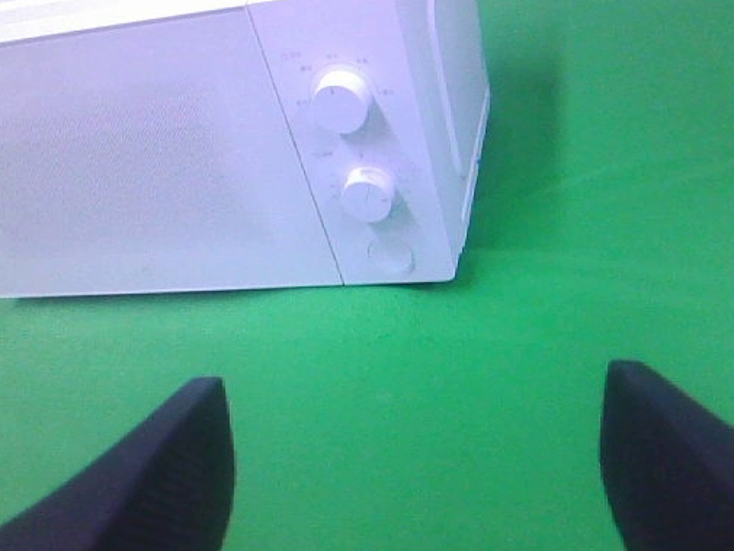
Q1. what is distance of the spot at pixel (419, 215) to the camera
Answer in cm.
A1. 51.6 cm.

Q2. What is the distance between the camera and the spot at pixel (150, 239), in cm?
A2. 58.5 cm.

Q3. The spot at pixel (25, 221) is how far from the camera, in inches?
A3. 23.6 in.

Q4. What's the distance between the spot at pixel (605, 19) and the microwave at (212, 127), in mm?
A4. 571 mm.

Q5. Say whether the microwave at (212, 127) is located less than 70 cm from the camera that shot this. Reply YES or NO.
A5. YES.

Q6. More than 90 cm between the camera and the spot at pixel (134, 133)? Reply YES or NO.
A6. NO.

